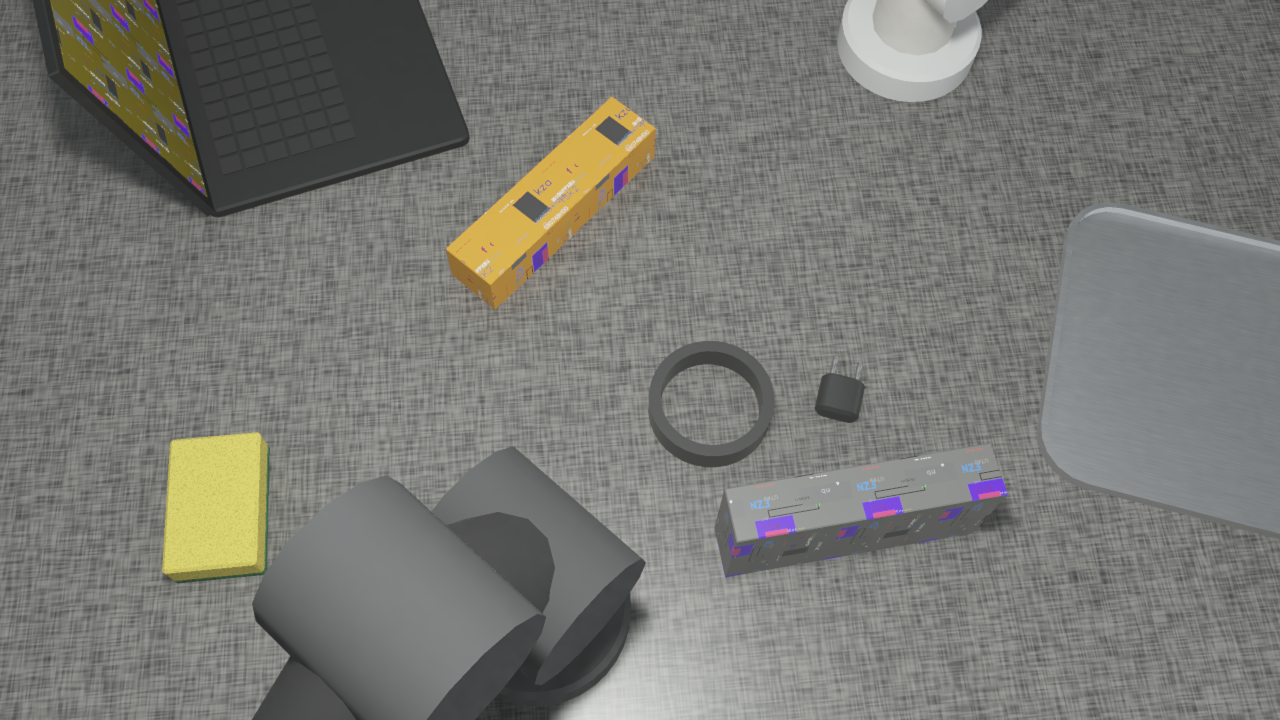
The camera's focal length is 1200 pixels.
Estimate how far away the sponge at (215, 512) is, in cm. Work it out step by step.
Real size ≈ 10.2 cm
Edges: (214, 579), (217, 436)
Size in the image = √((217 - 214)² + (579 - 436)²) = 143 px
Depth = focal length · real size / size in the image = 1200 · 10.2 / 143 = 85.6 cm
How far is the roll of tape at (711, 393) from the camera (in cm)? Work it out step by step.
Real size ≈ 9.8 cm
Edges: (707, 466), (715, 341)
Size in the image = √((715 - 707)² + (466 - 341)²) = 125 px
Depth = focal length · real size / size in the image = 1200 · 9.8 / 125 = 94.1 cm
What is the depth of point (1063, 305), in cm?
94.5
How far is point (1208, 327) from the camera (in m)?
0.947
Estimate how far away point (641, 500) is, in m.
0.880
